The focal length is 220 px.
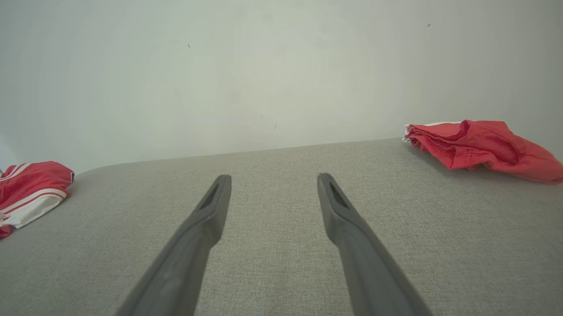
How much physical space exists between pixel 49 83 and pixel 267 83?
738 mm

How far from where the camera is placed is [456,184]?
276 millimetres

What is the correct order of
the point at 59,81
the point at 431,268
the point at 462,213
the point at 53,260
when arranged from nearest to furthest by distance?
the point at 431,268 → the point at 462,213 → the point at 53,260 → the point at 59,81

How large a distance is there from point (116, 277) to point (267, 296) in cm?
18.1

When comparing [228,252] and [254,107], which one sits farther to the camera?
[254,107]

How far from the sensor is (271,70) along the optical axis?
55.1 cm

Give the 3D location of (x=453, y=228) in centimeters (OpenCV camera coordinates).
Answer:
(17.8, 5.7, 22.1)

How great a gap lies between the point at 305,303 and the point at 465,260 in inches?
5.95

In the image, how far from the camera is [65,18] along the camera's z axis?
55.8 centimetres

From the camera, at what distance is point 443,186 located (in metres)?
0.277

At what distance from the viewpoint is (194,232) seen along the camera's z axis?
0.251ft

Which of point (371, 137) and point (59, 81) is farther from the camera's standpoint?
point (59, 81)

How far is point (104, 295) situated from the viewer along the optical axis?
0.720ft

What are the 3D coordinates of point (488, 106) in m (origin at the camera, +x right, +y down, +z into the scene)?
(0.511, -0.166, 0.518)

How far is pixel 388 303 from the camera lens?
0.185 ft

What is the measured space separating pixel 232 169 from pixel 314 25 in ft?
1.257

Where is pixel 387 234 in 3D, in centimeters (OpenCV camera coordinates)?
(11.0, 6.5, 22.7)

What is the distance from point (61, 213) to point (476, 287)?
1.942 ft

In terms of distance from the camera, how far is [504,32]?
0.443 metres

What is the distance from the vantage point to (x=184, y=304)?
0.061 meters

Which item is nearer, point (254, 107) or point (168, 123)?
point (254, 107)

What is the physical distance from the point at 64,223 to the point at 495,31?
3.029 ft

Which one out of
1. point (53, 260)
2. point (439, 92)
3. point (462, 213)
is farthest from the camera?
point (439, 92)
